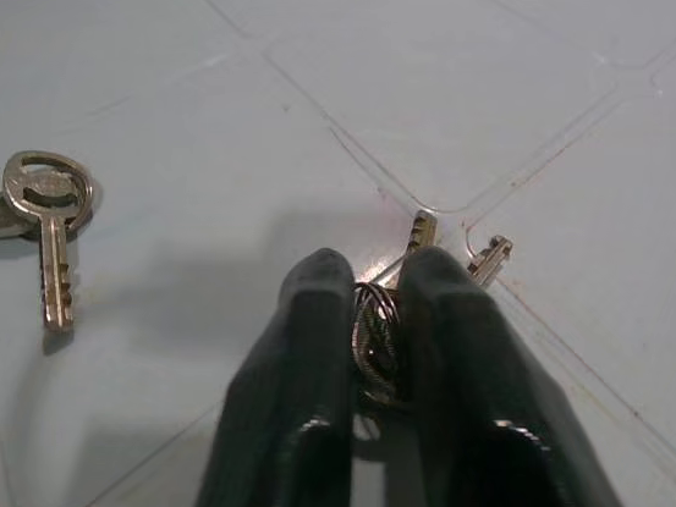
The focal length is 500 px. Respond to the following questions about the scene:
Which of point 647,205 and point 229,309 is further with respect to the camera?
point 647,205

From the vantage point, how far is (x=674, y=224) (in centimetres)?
13.4

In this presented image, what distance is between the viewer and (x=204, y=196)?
139 millimetres

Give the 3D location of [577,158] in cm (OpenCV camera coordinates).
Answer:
(7.3, -2.9, 15.2)

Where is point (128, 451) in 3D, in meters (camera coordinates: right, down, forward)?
(-0.040, 0.038, 0.096)

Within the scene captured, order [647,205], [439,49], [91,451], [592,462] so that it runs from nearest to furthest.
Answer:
[592,462] < [91,451] < [647,205] < [439,49]

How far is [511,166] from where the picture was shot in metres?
0.149

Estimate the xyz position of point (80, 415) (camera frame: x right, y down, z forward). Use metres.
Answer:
(-0.052, 0.033, 0.101)

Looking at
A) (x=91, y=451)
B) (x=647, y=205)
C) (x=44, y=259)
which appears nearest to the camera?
(x=91, y=451)

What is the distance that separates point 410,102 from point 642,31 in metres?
0.113

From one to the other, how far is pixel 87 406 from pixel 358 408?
0.056m

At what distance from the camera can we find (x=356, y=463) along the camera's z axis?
0.094 meters

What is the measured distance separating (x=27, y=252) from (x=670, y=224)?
16.9 centimetres

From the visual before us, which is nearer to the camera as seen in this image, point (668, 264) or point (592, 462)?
point (592, 462)

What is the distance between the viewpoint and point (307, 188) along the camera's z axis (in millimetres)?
142

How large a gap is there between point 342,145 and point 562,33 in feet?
0.382

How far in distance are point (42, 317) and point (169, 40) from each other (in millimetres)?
128

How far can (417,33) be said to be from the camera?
0.201 metres

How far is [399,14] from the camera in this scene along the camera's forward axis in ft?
0.694

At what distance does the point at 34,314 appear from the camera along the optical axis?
11.5cm

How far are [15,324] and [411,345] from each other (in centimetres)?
9.0

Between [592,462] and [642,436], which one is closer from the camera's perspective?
[592,462]

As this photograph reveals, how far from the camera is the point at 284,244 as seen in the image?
0.422 ft
